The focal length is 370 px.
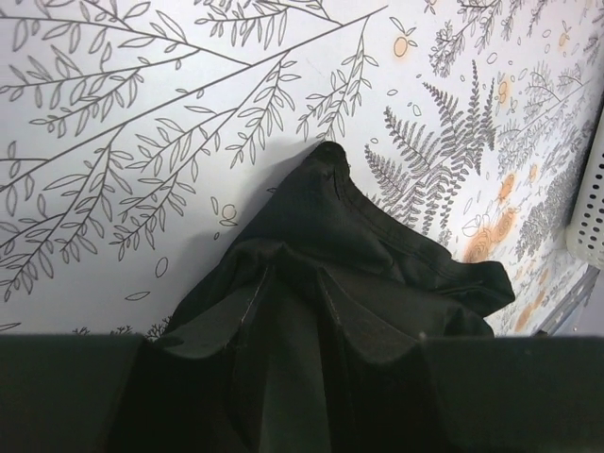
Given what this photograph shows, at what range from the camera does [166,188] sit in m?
0.118

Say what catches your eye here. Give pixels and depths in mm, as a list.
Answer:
- black fabric (359, 236): 166 mm

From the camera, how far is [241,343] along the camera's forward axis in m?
0.076

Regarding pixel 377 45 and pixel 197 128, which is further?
pixel 377 45

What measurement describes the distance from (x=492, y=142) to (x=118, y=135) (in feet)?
0.752

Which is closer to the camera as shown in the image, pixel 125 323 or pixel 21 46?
pixel 21 46

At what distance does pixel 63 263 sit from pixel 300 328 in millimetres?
93

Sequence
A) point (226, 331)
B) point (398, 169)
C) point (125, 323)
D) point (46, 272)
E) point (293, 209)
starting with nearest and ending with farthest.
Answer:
point (226, 331), point (46, 272), point (125, 323), point (293, 209), point (398, 169)

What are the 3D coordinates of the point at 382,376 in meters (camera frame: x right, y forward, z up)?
(0.010, 0.041, -0.016)

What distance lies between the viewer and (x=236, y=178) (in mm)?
133

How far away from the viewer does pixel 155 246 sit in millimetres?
122

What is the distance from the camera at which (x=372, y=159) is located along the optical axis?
0.571ft

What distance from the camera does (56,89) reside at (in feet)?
0.302

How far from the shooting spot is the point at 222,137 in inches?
4.88

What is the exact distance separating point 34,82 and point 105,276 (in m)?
0.057

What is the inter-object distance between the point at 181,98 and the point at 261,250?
0.195 feet

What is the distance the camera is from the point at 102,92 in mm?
98

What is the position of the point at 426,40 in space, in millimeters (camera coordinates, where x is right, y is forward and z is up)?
(61, 169, 88)
